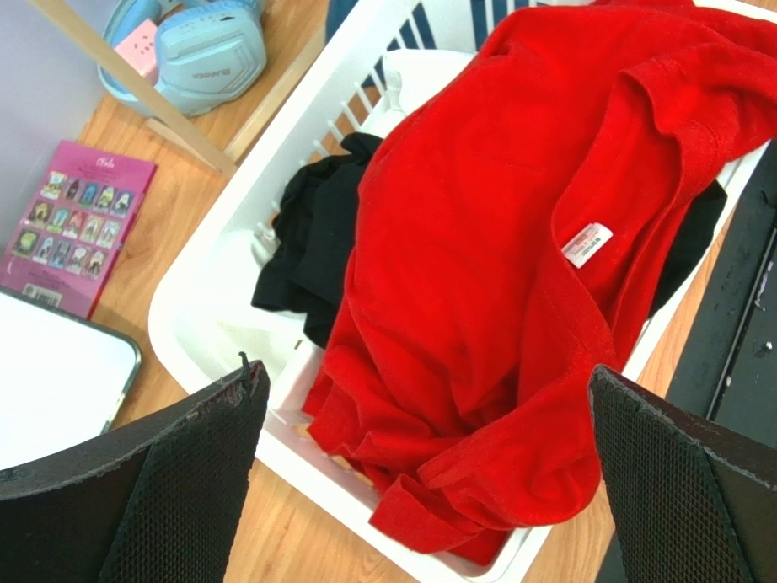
Input: how far in front of the tool tip is the black garment seen at (689,245), along the approach
Round it. Tell me briefly.
Output: About 14 cm along the axis.
Input: Current distance from fingertips to the red cloth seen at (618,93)? Round it. Tell me briefly.
Output: Close to 23 cm.
Input: What forward advance puts the fingertips level with the small white label seen at (596,234)? Round it. Tell me briefly.
Output: 14 cm along the approach axis.
